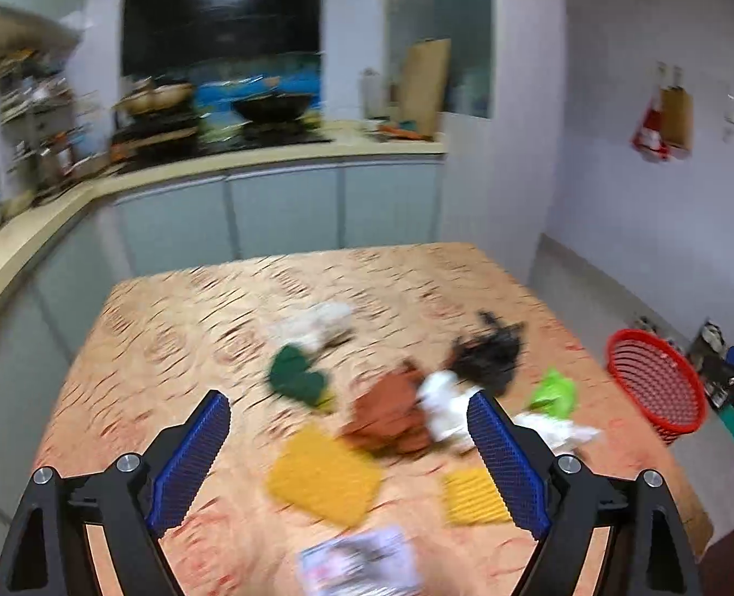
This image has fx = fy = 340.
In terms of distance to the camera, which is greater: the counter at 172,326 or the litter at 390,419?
The counter.
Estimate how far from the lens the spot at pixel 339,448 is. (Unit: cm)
24 cm.
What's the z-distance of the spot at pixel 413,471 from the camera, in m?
0.25 m.
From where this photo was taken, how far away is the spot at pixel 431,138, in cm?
112 cm.
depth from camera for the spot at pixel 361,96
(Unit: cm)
141 cm.
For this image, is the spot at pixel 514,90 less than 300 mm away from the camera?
No.
